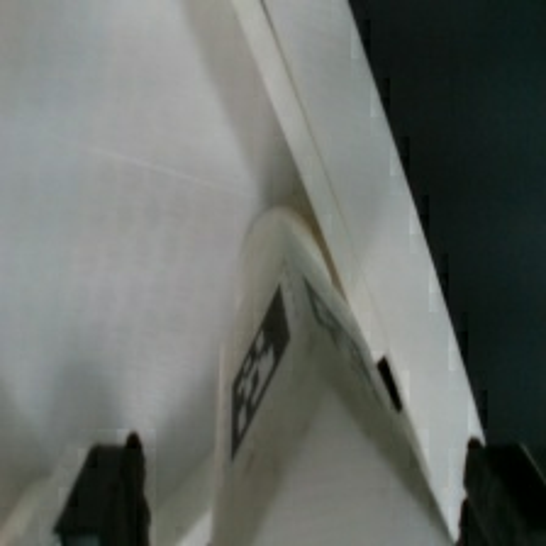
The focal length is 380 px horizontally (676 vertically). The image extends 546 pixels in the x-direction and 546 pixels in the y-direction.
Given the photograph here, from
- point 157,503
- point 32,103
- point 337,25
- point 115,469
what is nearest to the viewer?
point 115,469

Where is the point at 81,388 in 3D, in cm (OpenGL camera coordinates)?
(-7.9, -2.7, -15.7)

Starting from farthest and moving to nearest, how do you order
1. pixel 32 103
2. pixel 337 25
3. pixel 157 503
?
pixel 157 503 → pixel 32 103 → pixel 337 25

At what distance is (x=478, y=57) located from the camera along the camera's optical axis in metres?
0.149

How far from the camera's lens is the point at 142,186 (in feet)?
0.478

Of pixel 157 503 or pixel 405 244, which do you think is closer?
pixel 405 244

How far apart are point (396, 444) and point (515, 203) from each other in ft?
0.402

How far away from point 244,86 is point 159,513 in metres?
0.108

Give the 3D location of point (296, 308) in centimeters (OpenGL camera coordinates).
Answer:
(0.4, -0.5, -8.1)

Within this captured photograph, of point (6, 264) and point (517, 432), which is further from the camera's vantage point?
point (517, 432)

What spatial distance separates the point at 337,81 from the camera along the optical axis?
118 mm

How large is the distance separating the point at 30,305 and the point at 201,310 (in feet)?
0.214

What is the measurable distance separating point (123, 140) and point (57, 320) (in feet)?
0.161

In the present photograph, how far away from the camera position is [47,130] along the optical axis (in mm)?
140

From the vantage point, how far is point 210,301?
155 millimetres

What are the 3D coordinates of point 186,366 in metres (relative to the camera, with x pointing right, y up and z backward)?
(-0.037, -0.023, -0.159)

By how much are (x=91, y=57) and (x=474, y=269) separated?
15.6 centimetres

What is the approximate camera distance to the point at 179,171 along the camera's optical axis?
0.146 meters

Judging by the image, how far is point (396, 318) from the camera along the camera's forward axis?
0.133 metres

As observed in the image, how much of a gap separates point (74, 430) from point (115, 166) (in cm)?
6.5

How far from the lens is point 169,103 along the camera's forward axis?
0.464 feet

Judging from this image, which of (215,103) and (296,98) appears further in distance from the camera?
(215,103)

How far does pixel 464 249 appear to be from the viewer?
16.0 cm
